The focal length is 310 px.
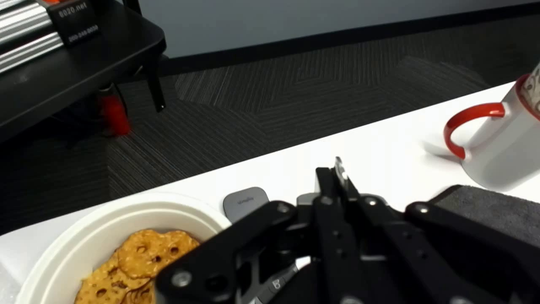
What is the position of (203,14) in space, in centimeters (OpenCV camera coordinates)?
(-30.1, -60.8, 135.2)

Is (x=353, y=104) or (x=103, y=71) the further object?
(x=353, y=104)

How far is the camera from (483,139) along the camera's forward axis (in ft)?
1.110

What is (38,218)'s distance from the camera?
105.4cm

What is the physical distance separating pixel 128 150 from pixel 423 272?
131.3 centimetres

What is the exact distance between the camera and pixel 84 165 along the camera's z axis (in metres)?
1.186

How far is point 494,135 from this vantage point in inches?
12.69

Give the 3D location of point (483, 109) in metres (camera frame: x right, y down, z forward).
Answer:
(0.206, -0.043, 0.303)

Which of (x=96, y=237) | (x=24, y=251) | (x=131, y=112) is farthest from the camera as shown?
(x=131, y=112)

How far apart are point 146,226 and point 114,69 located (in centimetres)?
14.8

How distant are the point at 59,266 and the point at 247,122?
1170 millimetres

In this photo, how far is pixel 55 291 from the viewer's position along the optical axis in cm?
21.5

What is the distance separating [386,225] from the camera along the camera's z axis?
0.337 ft

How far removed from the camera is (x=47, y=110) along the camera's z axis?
258mm

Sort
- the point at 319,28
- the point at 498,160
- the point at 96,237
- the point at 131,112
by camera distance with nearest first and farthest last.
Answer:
the point at 96,237, the point at 498,160, the point at 131,112, the point at 319,28

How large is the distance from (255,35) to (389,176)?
133.4 centimetres

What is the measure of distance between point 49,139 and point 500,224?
4.811 feet

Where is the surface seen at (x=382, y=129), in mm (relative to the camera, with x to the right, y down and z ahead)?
(138, -30, 390)

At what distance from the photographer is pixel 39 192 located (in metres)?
1.110

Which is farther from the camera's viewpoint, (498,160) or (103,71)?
(498,160)

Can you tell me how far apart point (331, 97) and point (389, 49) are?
22.46 inches

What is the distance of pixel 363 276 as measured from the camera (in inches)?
3.04

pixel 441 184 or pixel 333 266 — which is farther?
pixel 441 184
